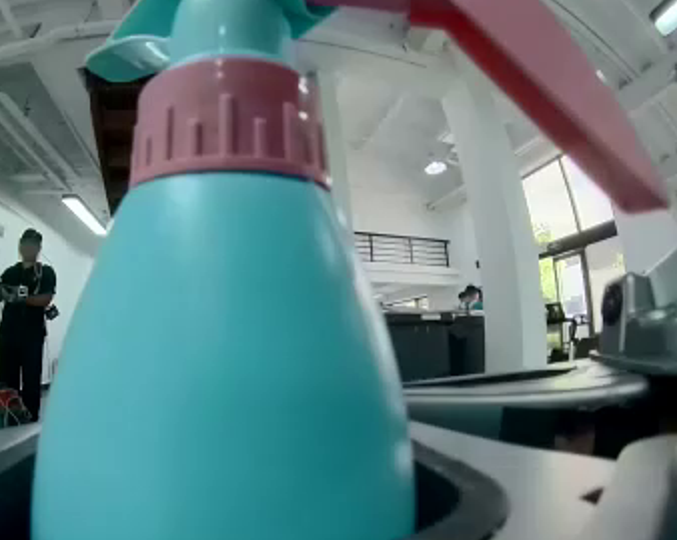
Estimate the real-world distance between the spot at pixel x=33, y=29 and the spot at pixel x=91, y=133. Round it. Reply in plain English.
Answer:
Somewhere around 0.9 metres.
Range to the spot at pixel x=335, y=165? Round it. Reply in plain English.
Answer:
Roughly 1.5 metres from the viewpoint.
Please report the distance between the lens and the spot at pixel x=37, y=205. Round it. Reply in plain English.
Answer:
2.2 metres from the camera.
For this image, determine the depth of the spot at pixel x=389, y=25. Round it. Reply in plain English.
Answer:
That's 1.6 metres.
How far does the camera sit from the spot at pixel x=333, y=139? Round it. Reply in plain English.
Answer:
1.5 metres.
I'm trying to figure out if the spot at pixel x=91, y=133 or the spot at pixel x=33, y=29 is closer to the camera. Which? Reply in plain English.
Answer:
It's the spot at pixel x=33, y=29.
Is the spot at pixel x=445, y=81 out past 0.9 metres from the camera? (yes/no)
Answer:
Yes.
